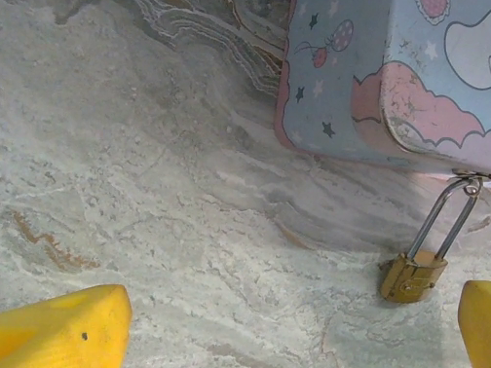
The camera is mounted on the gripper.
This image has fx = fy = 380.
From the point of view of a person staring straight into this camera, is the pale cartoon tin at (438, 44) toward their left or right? left
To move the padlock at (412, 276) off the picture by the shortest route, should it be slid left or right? right
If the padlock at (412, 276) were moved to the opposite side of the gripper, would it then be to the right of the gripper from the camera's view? no
